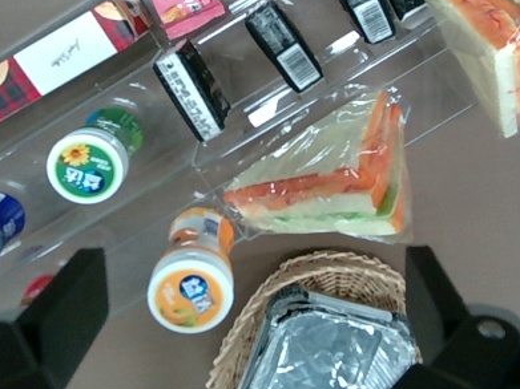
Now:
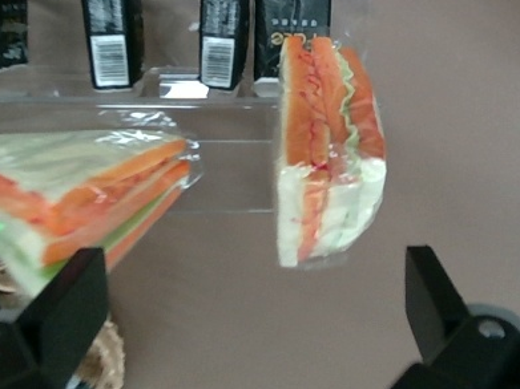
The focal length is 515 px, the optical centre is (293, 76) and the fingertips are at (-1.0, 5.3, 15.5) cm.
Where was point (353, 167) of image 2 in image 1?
out of view
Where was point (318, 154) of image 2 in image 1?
[511, 31]
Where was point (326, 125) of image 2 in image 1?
[500, 10]
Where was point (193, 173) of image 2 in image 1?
[403, 109]
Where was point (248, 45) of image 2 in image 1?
out of view
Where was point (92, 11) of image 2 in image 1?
[267, 39]
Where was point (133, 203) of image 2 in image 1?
[390, 146]
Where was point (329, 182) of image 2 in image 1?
out of view
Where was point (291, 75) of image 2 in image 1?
out of view
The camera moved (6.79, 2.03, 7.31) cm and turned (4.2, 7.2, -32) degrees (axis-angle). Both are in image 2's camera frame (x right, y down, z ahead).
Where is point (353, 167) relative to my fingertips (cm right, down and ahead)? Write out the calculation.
Match in image 1: out of view, so can't triangulate
Depth ≈ 22.9 cm
Right of the camera = (x − centre x) × depth / focal length = (353 − 293) × 22.9 / 515 = 2.7 cm
Down from the camera = (y − centre y) × depth / focal length = (167 − 76) × 22.9 / 515 = 4.0 cm
Offset = (right, down, depth) − fingertips = (2.7, 4.0, 22.9) − (-1.0, 5.3, 15.5) = (3.7, -1.3, 7.4) cm
Would the fingertips close on that exact spot? no
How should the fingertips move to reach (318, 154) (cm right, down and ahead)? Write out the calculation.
Match in image 1: (511, 31)
Lens distortion: small
Corrected for the turn = (511, 31) rotated by (-4.2, -7.2, 32) degrees = (423, 168)
Parallax in x = 423 − 318 = 105 px
Pixels from centre = 423 − 293 = 130 px
Depth = (focal length × move right − pixels from centre × move ahead) / parallax = (515 × 6.79 − 130 × 7.31) / 105 = (3496.85 − 950.3) / 105 = 2546.55 / 105 = 24.3 cm
Right of the camera = (x − centre x) × depth / focal length = (318 − 293) × 24.3 / 515 = 1.2 cm
Down from the camera = (y − centre y) × depth / focal length = (154 − 76) × 24.3 / 515 = 3.7 cm
Offset = (right, down, depth) − fingertips = (1.2, 3.7, 24.3) − (-1.0, 5.3, 15.5) = (2.2, -1.6, 8.8) cm
Would the fingertips close on that exact spot? no
